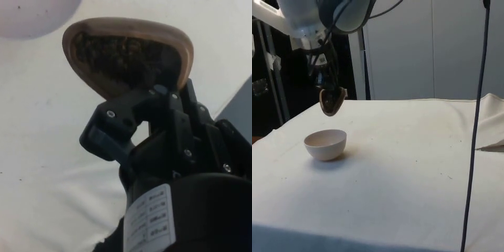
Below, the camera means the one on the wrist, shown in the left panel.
[INFO] depth at the spot at (83, 91): 465 mm
[INFO] measured depth of the spot at (167, 16): 431 mm
[INFO] the spot at (30, 179) depth estimate: 573 mm
[INFO] the spot at (62, 138) camera range: 525 mm
[INFO] true distance the spot at (50, 114) to the spot at (83, 91): 60 mm
